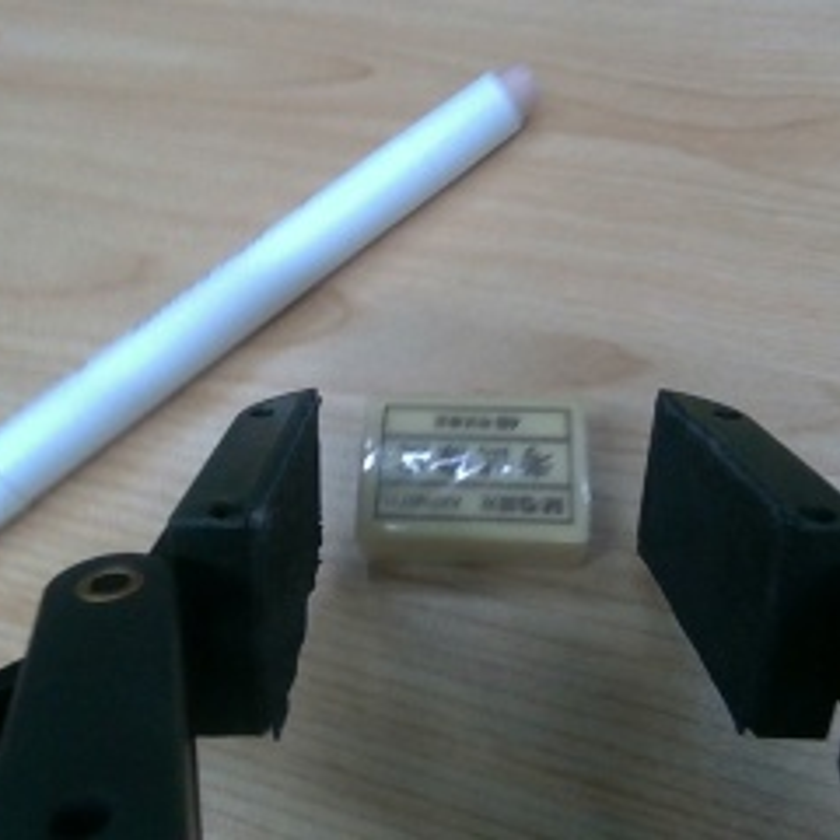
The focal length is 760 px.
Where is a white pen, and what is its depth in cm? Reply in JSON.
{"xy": [197, 323], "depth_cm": 12.7}
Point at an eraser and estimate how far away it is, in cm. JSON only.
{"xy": [474, 477], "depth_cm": 10.6}
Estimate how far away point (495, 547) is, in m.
0.104
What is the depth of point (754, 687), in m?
0.071
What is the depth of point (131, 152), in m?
0.163
